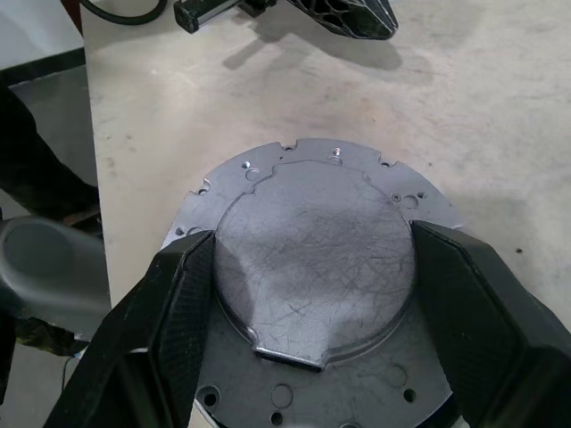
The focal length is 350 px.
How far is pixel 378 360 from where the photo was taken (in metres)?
0.085

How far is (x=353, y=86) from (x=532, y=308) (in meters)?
0.146

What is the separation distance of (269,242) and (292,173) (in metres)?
0.025

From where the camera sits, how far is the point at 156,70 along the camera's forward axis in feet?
0.676

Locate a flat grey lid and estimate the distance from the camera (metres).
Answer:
(317, 204), 0.105 metres

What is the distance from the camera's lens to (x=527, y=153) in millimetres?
147

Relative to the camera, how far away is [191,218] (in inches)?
4.28

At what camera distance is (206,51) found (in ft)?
0.686

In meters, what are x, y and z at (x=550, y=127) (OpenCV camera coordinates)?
(0.119, -0.038, 0.153)

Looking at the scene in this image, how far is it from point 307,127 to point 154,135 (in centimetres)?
7.9

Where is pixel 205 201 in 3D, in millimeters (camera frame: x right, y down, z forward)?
(-24, -4, 111)

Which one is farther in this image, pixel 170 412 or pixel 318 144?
pixel 318 144

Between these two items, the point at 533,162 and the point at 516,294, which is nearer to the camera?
the point at 516,294

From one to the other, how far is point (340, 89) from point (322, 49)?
1.40 inches

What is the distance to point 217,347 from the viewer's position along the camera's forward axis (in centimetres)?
8.9

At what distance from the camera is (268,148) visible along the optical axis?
12.0cm

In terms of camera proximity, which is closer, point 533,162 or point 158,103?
point 533,162

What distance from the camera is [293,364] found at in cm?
8.5
